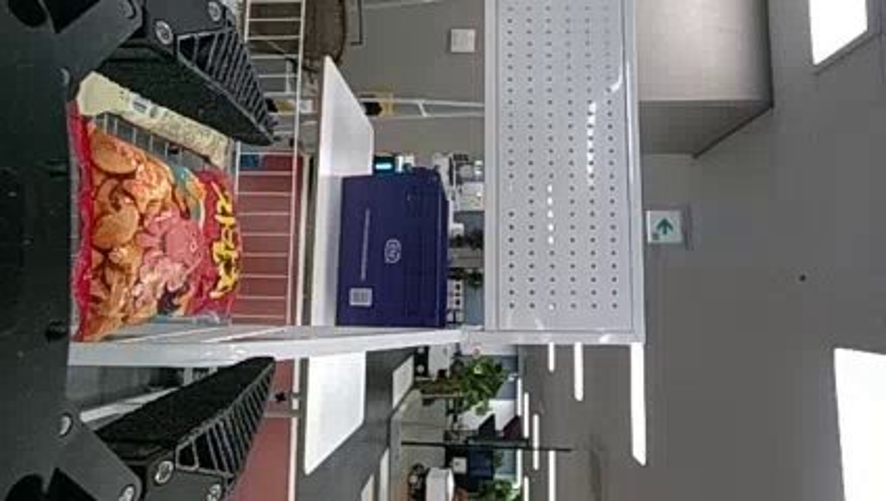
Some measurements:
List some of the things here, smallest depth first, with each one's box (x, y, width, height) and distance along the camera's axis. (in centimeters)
1. pale yellow snack bag: [77, 73, 153, 98], 35.7 cm
2. white pegboard panel: [487, 0, 157, 342], 55.5 cm
3. white table: [303, 58, 71, 416], 142.3 cm
4. dark blue box: [336, 169, 113, 159], 143.8 cm
5. green exit sign: [646, 211, 39, 33], 311.6 cm

